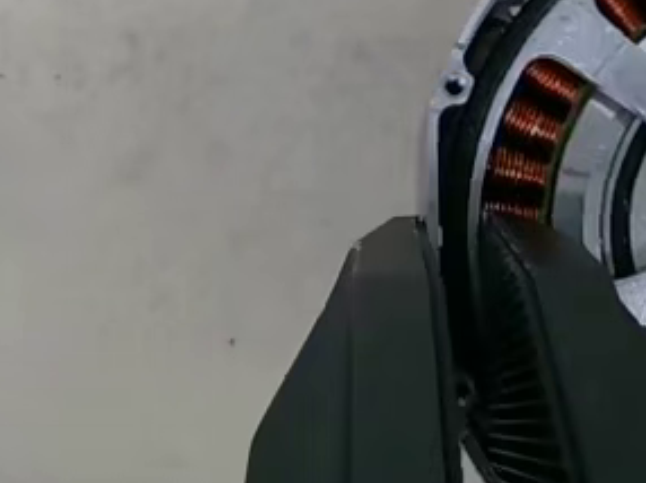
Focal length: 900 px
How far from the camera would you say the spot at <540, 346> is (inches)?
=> Approximately 2.8 inches
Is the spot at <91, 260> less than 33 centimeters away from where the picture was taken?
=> Yes
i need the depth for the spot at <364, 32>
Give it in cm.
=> Approximately 16.0 centimeters
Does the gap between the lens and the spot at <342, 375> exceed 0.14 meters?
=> No
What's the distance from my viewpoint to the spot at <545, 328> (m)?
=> Approximately 0.072 meters
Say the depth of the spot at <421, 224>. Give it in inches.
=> Approximately 3.4 inches
